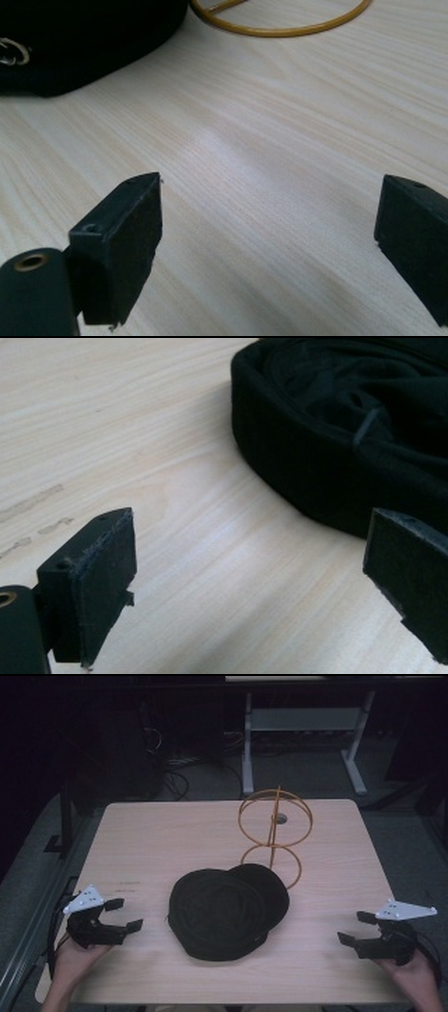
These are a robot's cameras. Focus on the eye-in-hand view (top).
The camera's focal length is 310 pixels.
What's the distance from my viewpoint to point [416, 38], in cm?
approx. 20.7 centimeters
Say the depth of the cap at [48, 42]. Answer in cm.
approx. 19.6 centimeters
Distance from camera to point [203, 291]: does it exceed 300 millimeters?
nope
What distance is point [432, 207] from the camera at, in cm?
approx. 7.2 centimeters
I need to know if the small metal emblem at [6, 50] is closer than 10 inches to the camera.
yep
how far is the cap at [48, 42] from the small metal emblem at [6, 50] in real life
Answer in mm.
approx. 25 millimeters
